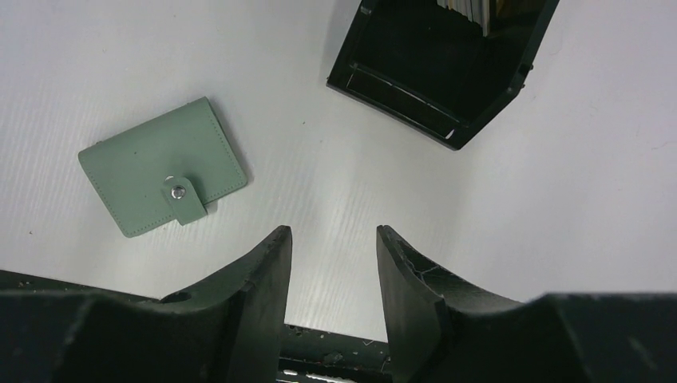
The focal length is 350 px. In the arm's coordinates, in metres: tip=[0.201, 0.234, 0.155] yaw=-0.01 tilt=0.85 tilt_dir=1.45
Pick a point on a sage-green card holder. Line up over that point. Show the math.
Sage-green card holder: pixel (160, 169)
Spot straight below the gripper: (314, 205)
Gap right in the picture ≈ -0.118 m
Gap up in the picture ≈ 0.030 m
Picture right, in the arm's axes = (cos(yaw), sin(yaw)) = (cos(-0.01), sin(-0.01)) = (1.000, -0.010)
Picture up, in the arm's axes = (-sin(yaw), cos(yaw)) = (0.010, 1.000)
Move = gap right × picture right + gap up × picture up = -0.118 × (1.000, -0.010) + 0.030 × (0.010, 1.000) = (-0.118, 0.031) m
Goal = tip + move = (0.201, 0.234) + (-0.118, 0.031) = (0.083, 0.265) m
Length of the move = √((-0.118)² + 0.031²) = 0.122 m
Already lined up (within 0.02 m)? 0.122 ≥ 0.02, so no
